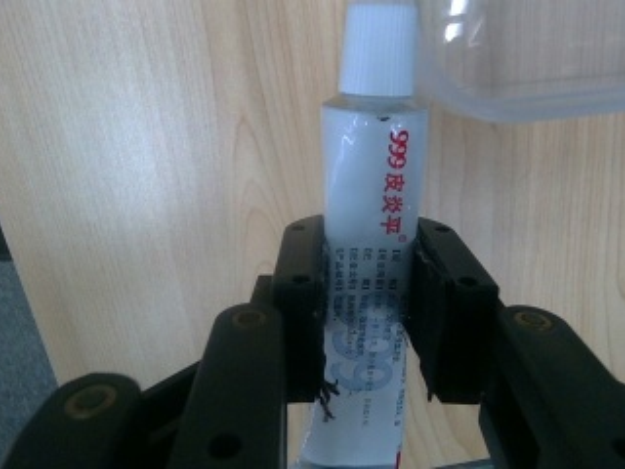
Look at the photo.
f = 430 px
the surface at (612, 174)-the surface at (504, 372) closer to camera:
the surface at (504, 372)
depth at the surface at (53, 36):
7.5 inches
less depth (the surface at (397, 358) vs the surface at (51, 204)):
the surface at (397, 358)
